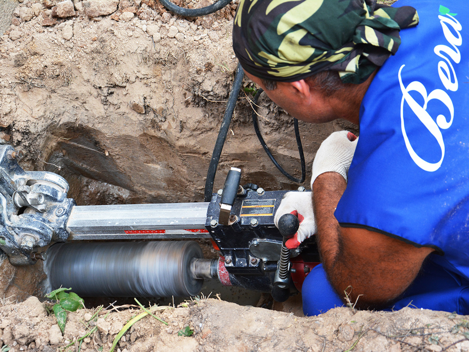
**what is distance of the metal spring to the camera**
1076 mm.

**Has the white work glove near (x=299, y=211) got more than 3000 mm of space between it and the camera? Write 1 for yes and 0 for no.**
0

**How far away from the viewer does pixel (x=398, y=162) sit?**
816 mm.

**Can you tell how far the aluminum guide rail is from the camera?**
1200 mm.

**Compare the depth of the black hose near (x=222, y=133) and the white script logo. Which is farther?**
The black hose.

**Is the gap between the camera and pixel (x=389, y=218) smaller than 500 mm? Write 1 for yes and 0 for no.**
0

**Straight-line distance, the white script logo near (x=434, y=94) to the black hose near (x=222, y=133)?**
573 mm.

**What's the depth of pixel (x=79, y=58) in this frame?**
1435 mm.

